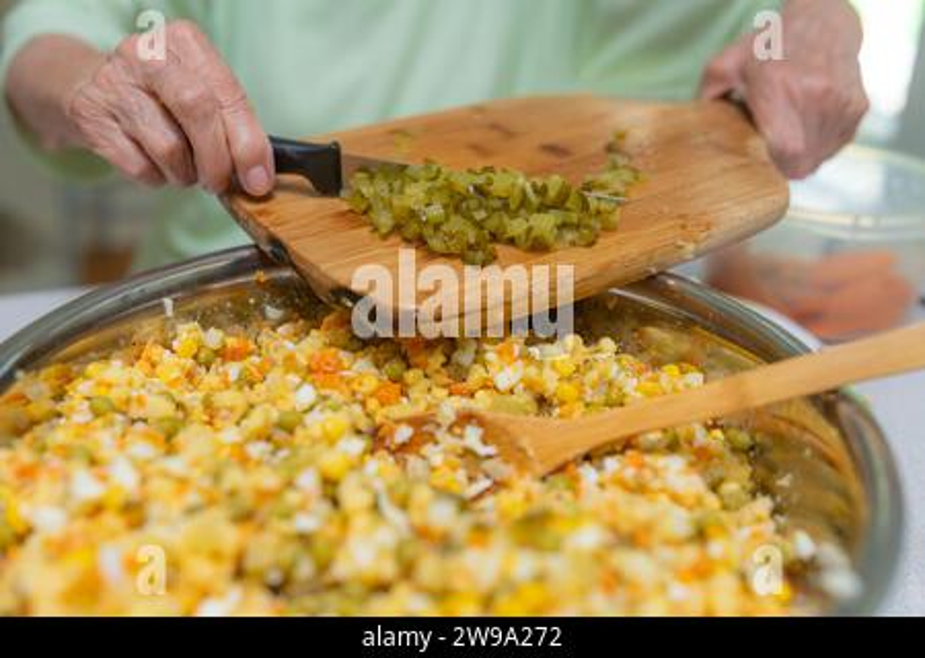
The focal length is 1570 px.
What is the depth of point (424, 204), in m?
0.726
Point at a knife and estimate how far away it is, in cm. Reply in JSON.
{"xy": [340, 165], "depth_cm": 75.8}
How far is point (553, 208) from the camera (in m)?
0.744
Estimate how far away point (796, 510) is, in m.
0.671
